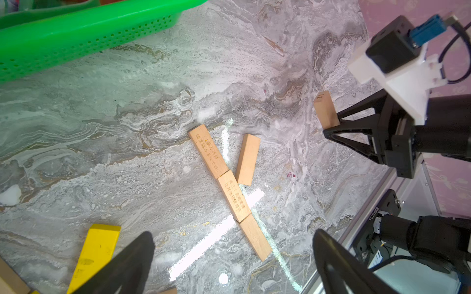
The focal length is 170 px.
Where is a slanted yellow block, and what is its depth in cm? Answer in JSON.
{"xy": [103, 234], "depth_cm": 18.5}
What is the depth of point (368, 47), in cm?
15.8
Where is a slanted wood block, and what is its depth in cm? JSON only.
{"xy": [200, 136], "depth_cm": 23.3}
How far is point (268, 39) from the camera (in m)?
0.304
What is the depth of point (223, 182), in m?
0.245
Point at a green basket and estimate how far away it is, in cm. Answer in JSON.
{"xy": [43, 43], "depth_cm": 11.1}
